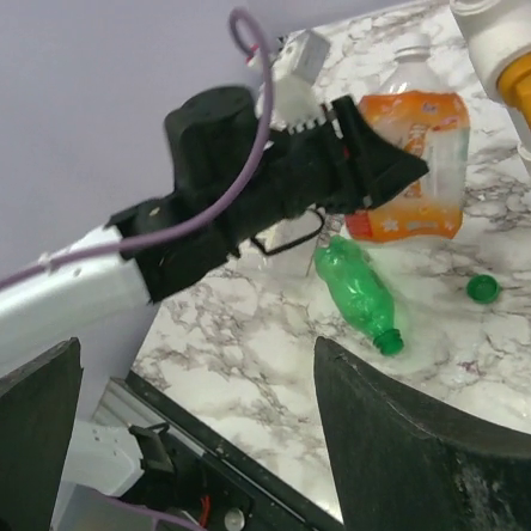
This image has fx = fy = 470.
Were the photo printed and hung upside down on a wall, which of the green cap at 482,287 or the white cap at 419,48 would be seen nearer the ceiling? The green cap
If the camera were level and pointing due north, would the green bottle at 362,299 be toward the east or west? East
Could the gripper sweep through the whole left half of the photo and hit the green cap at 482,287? No
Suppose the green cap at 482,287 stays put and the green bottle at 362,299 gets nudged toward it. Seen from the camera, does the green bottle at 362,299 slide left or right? Right
